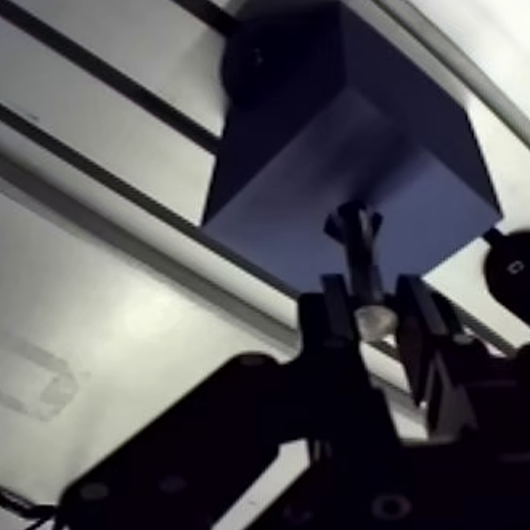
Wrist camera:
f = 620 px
Question: If the photo were read like a map with north at the top, which of the bolt near (x=355, y=240) or the blue block near (x=342, y=124) would be further south?
Answer: The bolt.

Question: If a waterline drawn on the image rose steadily from its bottom edge, which of the blue block near (x=342, y=124) or the bolt near (x=355, y=240) would it reach last?
Answer: The blue block.

Question: If the camera panned left, would the bolt near (x=355, y=240)'s distance from the centre of the view grow?
Answer: Yes.

